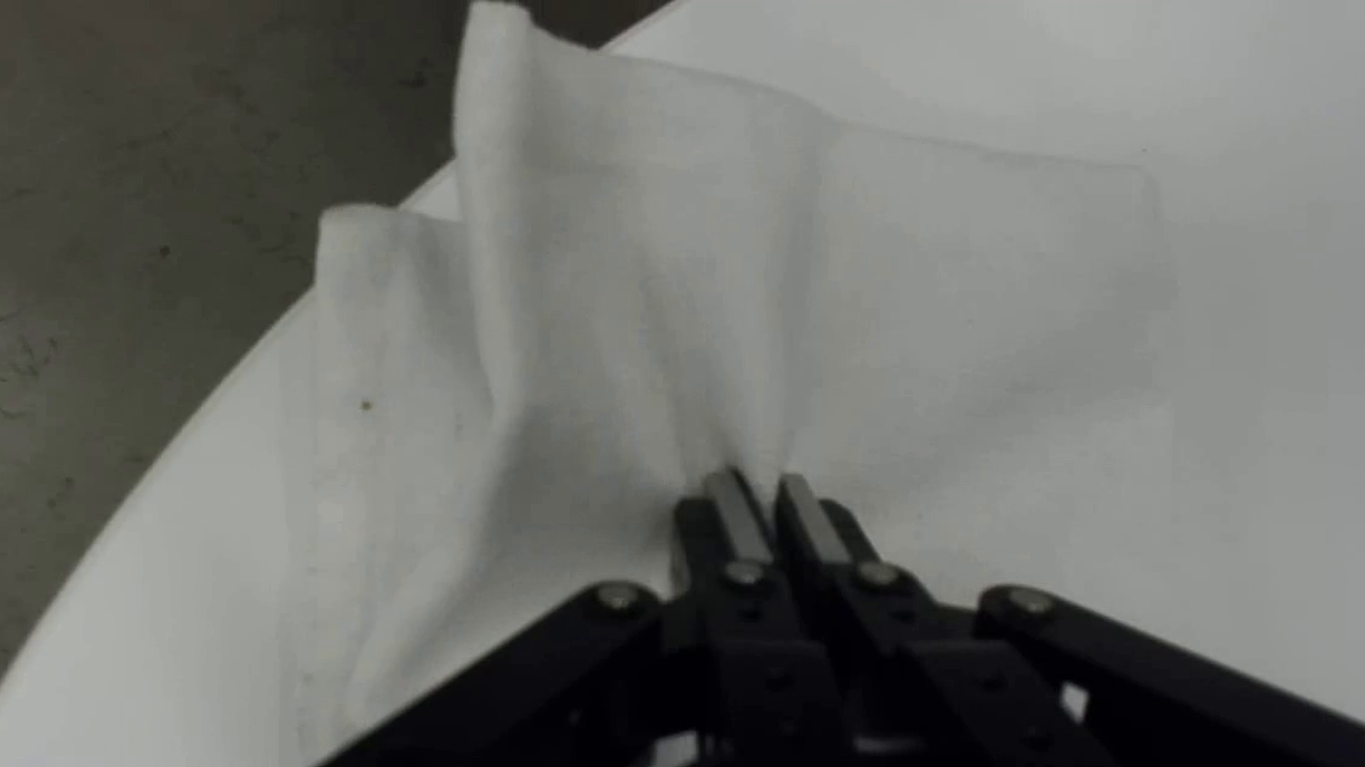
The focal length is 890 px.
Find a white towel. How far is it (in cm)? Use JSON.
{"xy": [753, 286], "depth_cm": 16.8}
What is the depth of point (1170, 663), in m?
0.11
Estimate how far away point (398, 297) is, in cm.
17.5
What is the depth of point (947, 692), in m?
0.10
